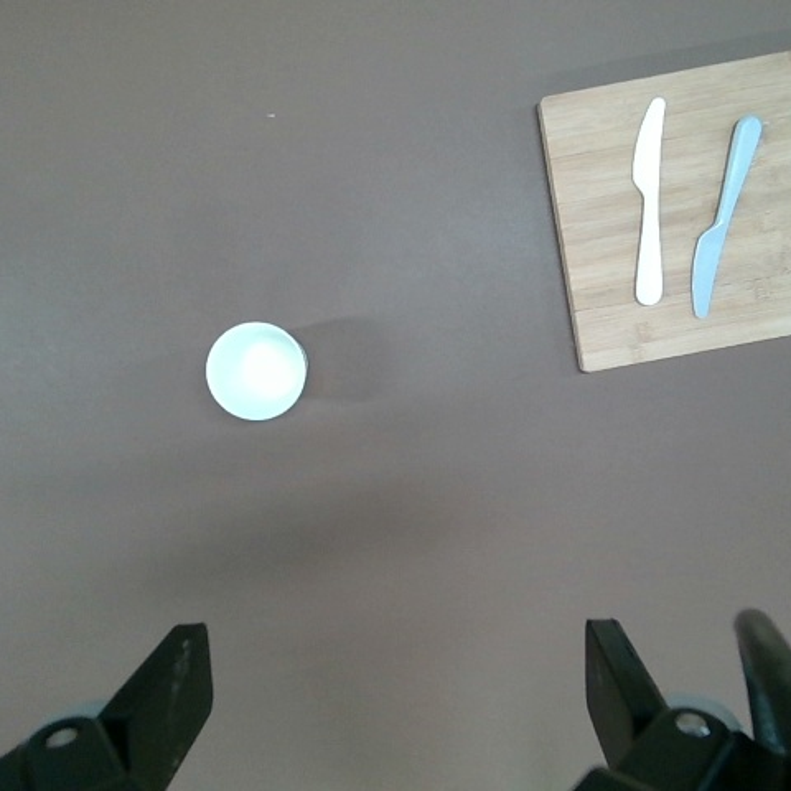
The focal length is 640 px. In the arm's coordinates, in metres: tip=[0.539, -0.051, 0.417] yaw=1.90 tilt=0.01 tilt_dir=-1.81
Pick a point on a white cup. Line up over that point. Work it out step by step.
White cup: pixel (257, 363)
Spot straight below the gripper: (425, 412)
Error right in the image ≈ -0.134 m
Error up in the image ≈ 0.050 m
Image right, in the arm's axes = (cos(yaw), sin(yaw)) = (cos(1.90), sin(1.90)) = (-0.323, 0.946)
Image up, in the arm's axes = (-sin(yaw), cos(yaw)) = (-0.946, -0.323)
Move = error right × image right + error up × image up = -0.134 × (-0.323, 0.946) + 0.050 × (-0.946, -0.323) = (-0.004, -0.143) m
Goal = tip + move = (0.539, -0.051) + (-0.004, -0.143) = (0.535, -0.194) m
Length of the move = √((-0.004)² + (-0.143)²) = 0.143 m
Lined up before the move (within 0.02 m)? 0.143 ≥ 0.02, so no
